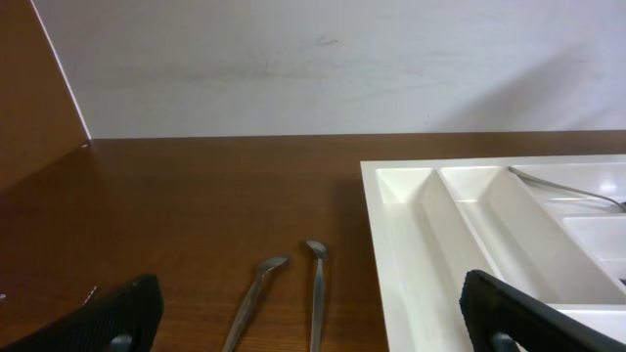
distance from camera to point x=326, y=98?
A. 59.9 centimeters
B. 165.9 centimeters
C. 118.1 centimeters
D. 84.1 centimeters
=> A
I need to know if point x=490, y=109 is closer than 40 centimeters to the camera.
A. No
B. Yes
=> A
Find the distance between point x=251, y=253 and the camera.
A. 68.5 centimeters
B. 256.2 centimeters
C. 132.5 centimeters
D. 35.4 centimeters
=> D
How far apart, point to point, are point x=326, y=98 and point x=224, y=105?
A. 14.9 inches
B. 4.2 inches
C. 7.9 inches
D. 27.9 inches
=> C
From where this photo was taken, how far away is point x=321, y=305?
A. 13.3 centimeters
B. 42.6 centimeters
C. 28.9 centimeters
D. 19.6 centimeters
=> C
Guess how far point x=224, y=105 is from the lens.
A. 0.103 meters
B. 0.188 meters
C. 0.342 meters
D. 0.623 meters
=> D
